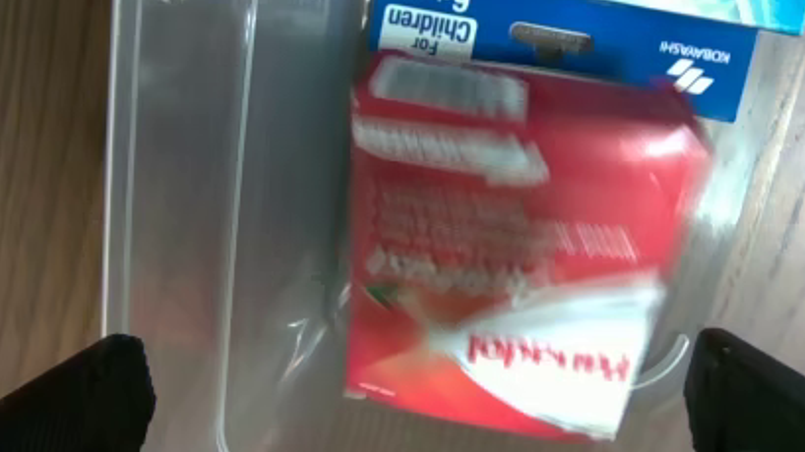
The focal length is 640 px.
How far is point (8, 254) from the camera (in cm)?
22.8
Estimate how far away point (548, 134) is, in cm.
12.9
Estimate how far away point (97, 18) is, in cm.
20.4
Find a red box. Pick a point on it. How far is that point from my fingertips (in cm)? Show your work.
Where the fingertips would meet: at (395, 365), depth ≈ 9.5 cm
Red box: at (530, 169), depth ≈ 13.1 cm
Ahead = object depth - fingertip depth = 13.1 - 9.5 = 3.6 cm
Right of the fingertips ≈ 2.7 cm
Down from the fingertips ≈ -2.7 cm
Distance = √(ahead² + right² + down²) = √(3.6² + 2.7² + (-2.7)²) = 5.2 cm
